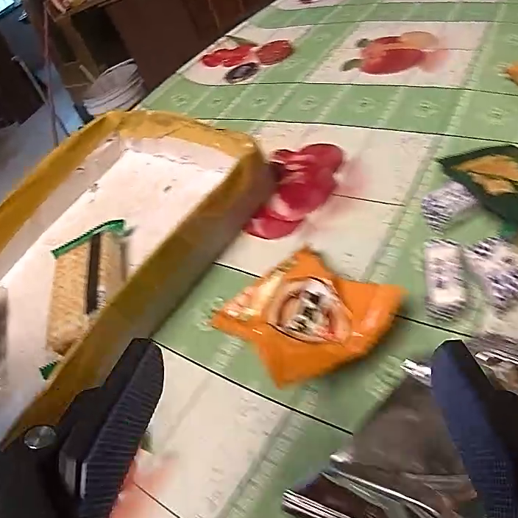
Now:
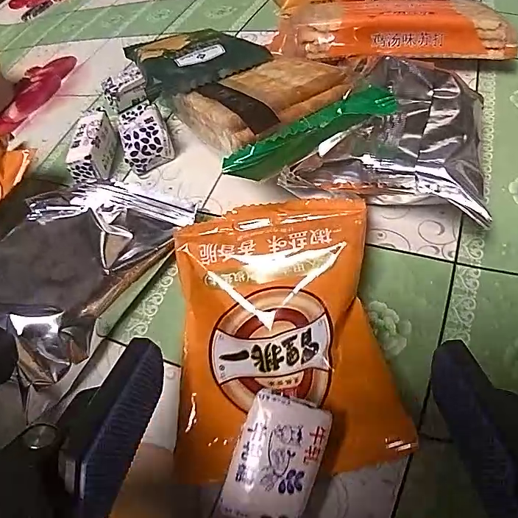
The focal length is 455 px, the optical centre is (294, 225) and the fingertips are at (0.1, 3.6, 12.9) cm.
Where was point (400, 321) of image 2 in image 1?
out of view
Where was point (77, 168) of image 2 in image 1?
[444, 311]
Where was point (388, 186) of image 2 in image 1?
out of view
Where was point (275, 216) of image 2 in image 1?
out of view
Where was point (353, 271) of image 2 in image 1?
out of view
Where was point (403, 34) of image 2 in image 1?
out of view
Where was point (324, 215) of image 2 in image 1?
out of view
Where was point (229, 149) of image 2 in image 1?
out of view
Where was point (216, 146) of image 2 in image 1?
out of view
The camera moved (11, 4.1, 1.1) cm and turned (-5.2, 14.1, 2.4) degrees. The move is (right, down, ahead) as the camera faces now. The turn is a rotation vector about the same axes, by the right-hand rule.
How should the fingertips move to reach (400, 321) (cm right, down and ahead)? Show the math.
In image 1: out of view, so can't triangulate
Depth by eye: about 13.2 cm
Right of the camera: about 3.2 cm
Down from the camera: about 2.9 cm
From the fingertips = (right, down, depth) - fingertips = (3.2, 2.9, 13.2) - (0.1, 3.6, 12.9) = (3.1, -0.7, 0.3) cm
Would the fingertips close on that exact spot? maybe
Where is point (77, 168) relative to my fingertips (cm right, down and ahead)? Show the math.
In image 1: (444, 311)
Lens distortion: too large to triangulate
Depth by eye: about 17.9 cm
Right of the camera: about -9.4 cm
Down from the camera: about -2.5 cm
From the fingertips = (right, down, depth) - fingertips = (-9.4, -2.5, 17.9) - (0.1, 3.6, 12.9) = (-9.5, -6.1, 5.0) cm
Would the fingertips close on that exact spot? no
